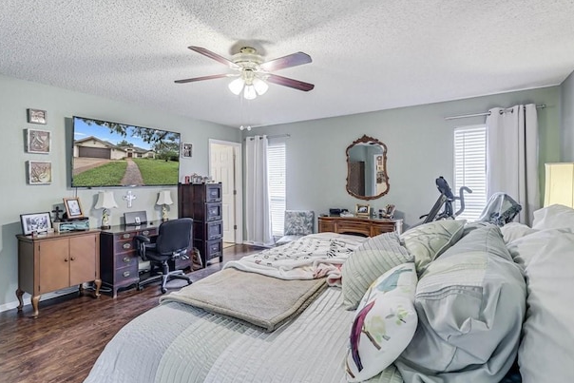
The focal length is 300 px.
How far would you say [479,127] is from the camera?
13.4 feet

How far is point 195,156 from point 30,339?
345cm

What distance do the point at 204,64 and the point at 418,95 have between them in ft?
9.24

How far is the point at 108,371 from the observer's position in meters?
1.33

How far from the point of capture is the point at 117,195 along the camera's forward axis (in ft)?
14.1

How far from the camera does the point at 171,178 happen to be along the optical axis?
16.2 ft

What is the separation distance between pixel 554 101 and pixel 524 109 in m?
0.34

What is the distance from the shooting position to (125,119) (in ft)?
14.3

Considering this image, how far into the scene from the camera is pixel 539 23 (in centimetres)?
215

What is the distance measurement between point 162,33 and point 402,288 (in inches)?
95.1

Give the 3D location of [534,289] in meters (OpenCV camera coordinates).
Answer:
(0.75, 0.30, 0.88)

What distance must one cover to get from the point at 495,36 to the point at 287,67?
1692 mm

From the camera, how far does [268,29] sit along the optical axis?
2.24m

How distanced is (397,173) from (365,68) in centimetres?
219

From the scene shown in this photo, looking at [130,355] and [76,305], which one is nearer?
[130,355]

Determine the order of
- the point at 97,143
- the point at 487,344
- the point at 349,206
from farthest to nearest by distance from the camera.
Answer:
the point at 349,206 > the point at 97,143 > the point at 487,344

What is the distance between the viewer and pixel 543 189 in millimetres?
3698

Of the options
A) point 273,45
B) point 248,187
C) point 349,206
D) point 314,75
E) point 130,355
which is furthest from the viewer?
point 248,187

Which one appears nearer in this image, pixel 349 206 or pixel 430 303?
pixel 430 303

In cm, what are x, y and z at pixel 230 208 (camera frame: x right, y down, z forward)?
(-123, 37, 650)

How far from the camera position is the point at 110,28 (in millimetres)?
2229

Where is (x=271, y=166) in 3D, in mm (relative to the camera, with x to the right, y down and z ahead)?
(-318, -509, 6092)

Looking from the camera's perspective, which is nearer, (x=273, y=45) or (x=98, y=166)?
(x=273, y=45)
